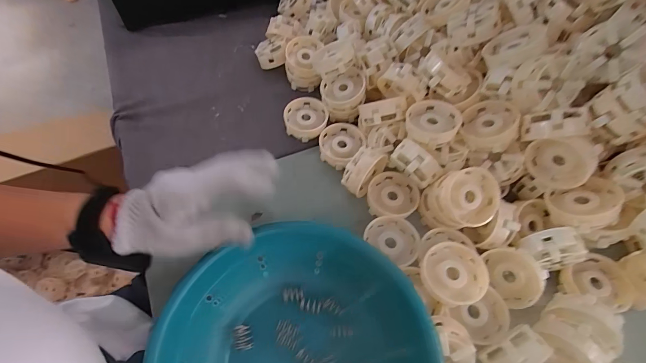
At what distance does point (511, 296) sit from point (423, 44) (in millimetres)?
363

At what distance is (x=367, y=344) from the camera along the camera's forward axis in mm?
366

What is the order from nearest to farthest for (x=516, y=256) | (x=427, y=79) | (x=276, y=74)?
(x=516, y=256), (x=427, y=79), (x=276, y=74)

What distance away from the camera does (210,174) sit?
0.31 metres

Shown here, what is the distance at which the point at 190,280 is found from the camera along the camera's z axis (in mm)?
321

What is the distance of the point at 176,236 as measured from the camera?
292mm

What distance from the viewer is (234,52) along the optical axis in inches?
24.32

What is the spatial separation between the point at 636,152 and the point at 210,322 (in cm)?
50.7

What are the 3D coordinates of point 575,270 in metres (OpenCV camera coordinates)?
(0.312, 0.110, 0.429)

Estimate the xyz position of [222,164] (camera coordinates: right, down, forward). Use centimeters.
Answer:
(-9.8, -1.6, 31.1)

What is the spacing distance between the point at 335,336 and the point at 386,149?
24.9 cm

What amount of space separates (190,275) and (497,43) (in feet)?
1.55

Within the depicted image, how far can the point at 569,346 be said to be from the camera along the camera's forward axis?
34.5cm

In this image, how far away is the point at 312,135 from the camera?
505 mm

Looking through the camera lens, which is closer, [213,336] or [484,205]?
[213,336]

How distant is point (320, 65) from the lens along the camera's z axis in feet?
1.59

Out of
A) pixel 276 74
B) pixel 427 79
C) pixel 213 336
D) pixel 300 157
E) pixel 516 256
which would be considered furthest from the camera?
pixel 276 74

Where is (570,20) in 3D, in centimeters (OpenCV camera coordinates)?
(30.1, -19.7, 42.7)

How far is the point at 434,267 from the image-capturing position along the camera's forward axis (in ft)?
1.26

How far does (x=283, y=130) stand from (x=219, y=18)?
323mm

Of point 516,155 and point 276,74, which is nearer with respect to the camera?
point 516,155

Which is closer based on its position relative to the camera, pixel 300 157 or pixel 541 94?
pixel 541 94

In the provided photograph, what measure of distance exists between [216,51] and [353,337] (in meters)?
0.54
